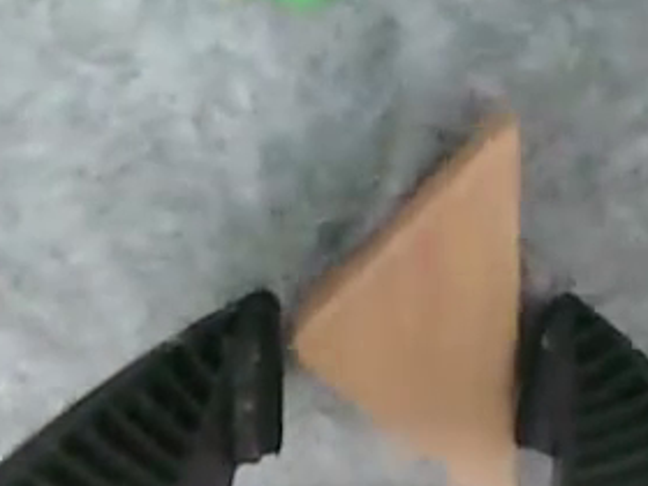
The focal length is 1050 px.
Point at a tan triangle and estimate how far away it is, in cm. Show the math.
Location: (406, 327)
Opposite edges: (300, 316), (517, 320)
Size in pixels = sqrt((517 - 300)^2 + (320 - 316)^2) = 217 px
Actual size ≈ 2.4 cm
Depth = focal length * actual size / size in pixels = 1050 * 2.4 / 217 = 11.6 cm
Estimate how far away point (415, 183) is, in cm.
11.6
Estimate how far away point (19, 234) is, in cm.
11.6
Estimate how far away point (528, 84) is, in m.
0.113
